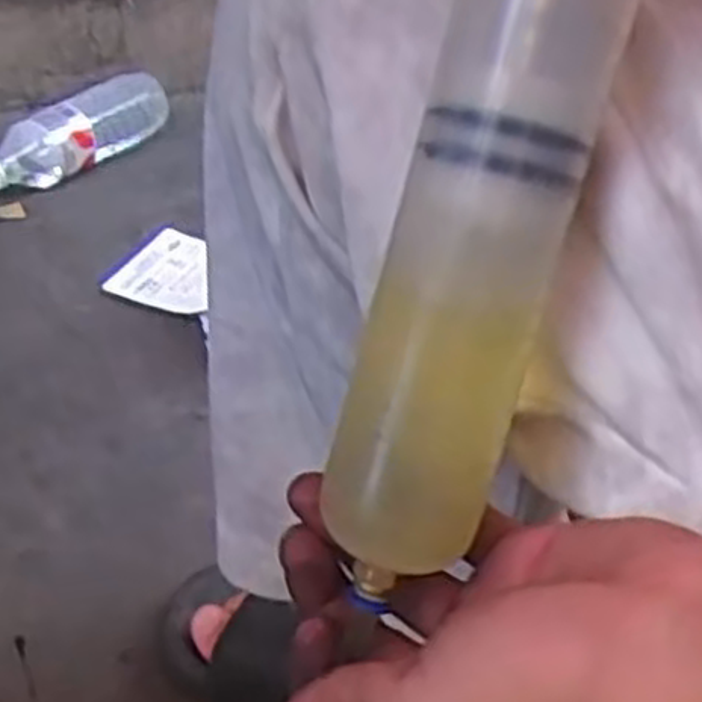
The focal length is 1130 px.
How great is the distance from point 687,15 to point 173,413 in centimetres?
64.0

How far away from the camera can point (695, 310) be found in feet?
1.01

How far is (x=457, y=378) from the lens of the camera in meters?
0.30

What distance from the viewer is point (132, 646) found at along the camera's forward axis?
71.2 cm

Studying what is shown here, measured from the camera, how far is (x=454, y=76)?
0.971 feet

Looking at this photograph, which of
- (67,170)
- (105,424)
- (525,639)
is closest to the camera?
(525,639)

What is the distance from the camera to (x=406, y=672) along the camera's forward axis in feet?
0.93

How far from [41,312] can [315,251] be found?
2.124 ft

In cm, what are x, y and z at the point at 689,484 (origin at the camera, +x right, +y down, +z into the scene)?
(9.5, 3.8, 32.2)

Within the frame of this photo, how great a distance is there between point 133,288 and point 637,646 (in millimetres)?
808

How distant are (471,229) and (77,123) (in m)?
0.92

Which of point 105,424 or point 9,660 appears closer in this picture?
point 9,660

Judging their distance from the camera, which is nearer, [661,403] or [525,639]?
[525,639]

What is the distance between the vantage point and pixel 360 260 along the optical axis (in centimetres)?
35.6

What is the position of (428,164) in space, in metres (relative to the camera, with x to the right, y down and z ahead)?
(0.020, -0.048, 0.295)

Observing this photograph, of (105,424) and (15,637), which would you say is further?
(105,424)

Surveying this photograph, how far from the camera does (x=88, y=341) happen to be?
97.3cm

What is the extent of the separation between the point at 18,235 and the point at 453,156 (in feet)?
2.81

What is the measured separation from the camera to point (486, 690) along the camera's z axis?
265mm

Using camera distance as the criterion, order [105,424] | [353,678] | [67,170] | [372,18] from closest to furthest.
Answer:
[353,678], [372,18], [105,424], [67,170]

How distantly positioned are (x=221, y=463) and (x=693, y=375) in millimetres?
282

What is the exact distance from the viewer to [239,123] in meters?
0.39

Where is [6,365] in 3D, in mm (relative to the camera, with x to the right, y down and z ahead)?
(-285, 12, 920)
